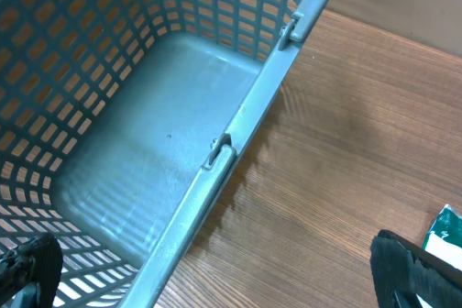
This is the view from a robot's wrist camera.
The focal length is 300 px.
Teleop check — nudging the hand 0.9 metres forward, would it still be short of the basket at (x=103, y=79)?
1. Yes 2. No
2
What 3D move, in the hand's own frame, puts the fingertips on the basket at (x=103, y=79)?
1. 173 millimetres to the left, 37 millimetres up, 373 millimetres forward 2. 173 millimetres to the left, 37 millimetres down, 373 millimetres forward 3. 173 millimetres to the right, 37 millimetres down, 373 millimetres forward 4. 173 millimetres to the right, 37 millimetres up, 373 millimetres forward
2
